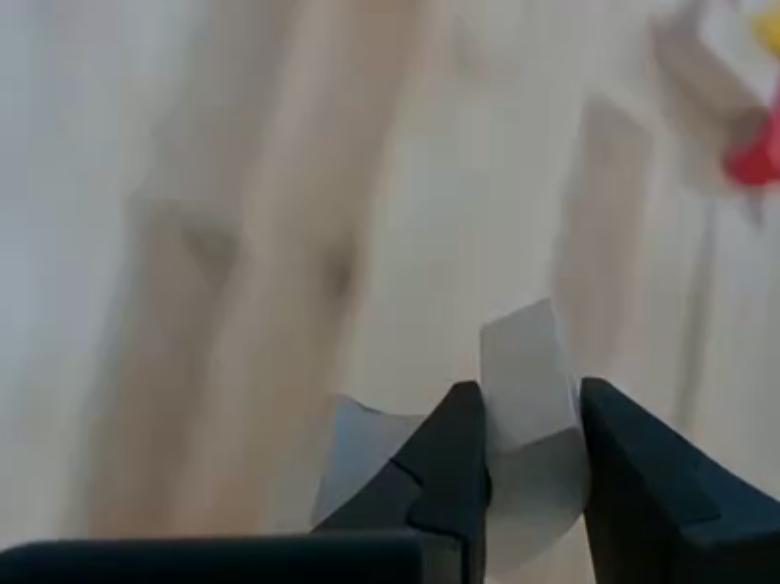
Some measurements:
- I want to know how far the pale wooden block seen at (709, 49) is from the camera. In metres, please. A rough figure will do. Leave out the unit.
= 0.30
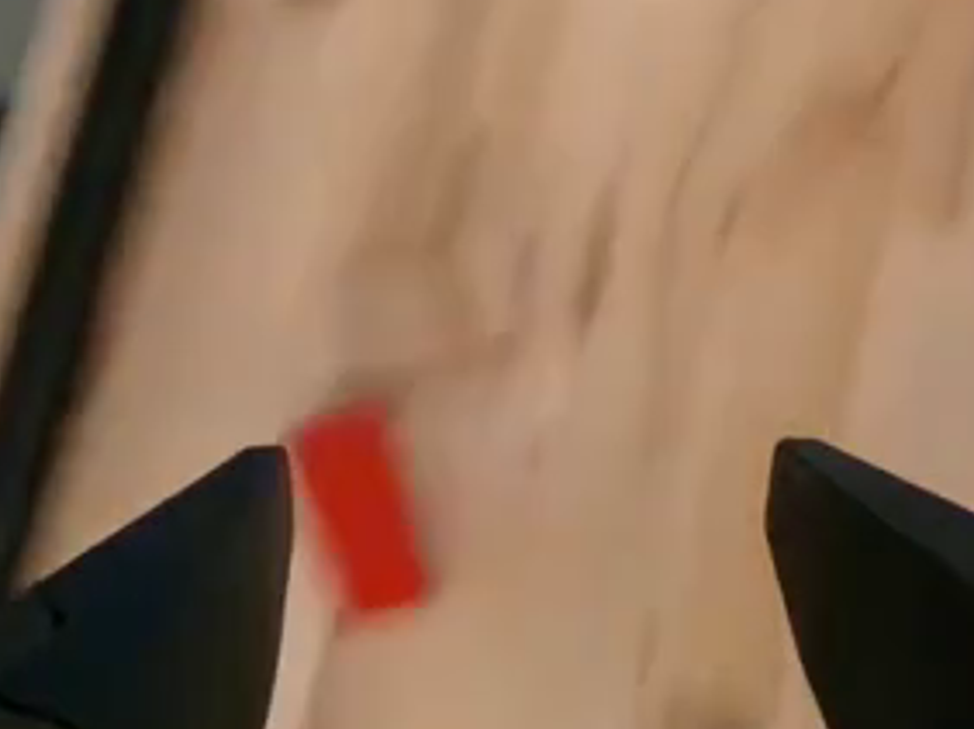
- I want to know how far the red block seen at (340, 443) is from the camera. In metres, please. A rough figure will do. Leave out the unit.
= 0.32
